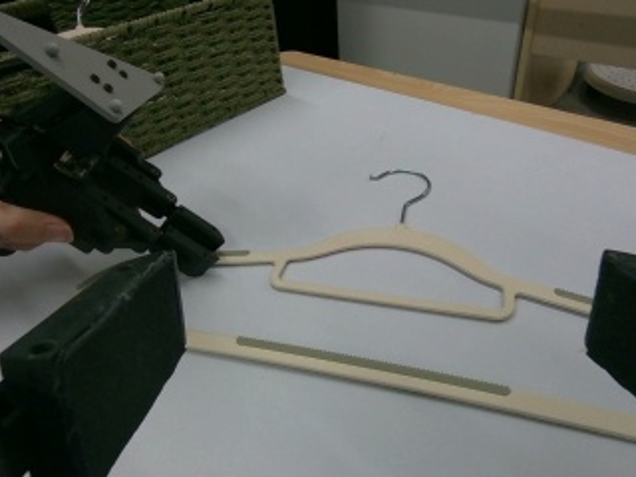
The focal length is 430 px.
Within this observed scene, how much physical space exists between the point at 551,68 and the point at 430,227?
62.85 inches

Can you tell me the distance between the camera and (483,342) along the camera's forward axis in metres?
0.231

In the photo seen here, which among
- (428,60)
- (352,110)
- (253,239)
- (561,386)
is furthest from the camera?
(428,60)

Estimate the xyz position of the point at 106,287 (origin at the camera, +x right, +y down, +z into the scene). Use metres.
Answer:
(-0.036, 0.008, 0.077)

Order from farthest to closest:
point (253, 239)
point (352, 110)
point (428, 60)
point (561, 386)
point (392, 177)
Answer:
point (428, 60) > point (352, 110) > point (392, 177) > point (253, 239) > point (561, 386)

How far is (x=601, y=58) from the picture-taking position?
4.016ft

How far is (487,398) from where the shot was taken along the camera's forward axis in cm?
20.4

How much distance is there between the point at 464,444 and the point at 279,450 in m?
0.085

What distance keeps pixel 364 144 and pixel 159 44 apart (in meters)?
0.211

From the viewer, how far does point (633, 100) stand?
1.540 meters

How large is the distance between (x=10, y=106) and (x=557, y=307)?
419mm

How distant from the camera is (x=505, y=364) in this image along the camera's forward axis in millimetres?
219

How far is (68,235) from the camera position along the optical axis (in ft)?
0.840

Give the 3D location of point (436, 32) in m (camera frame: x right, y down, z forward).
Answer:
(0.412, -0.714, 1.469)

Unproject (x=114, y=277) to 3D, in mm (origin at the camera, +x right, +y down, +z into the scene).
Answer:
(-37, 7, 80)

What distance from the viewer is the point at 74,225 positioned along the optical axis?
0.256 meters

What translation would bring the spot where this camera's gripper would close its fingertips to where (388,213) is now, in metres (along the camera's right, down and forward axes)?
(0.038, -0.025, 0.217)

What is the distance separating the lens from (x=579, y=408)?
194 mm

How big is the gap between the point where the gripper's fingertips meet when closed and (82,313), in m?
0.068

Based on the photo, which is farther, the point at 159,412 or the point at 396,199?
the point at 396,199

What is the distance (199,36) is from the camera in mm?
431

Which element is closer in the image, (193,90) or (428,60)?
(193,90)

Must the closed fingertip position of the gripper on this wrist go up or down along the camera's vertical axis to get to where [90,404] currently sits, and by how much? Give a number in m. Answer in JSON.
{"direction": "down", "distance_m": 0.018}

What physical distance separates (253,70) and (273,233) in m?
0.248

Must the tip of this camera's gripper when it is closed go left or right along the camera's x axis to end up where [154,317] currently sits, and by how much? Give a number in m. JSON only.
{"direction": "left", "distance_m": 0.046}

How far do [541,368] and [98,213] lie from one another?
259 mm
